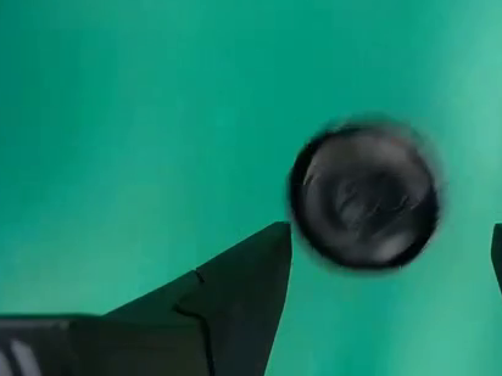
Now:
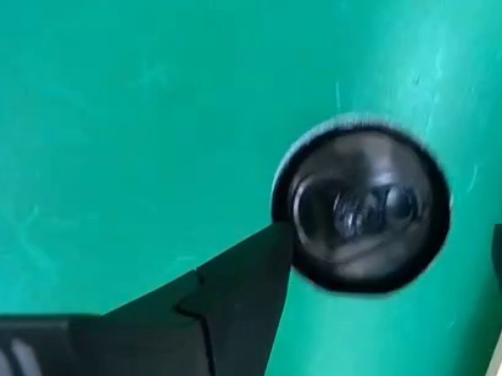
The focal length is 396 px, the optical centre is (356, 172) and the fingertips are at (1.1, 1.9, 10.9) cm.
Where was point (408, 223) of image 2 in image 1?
[403, 210]
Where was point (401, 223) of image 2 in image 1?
[396, 210]
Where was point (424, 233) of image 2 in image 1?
[419, 219]
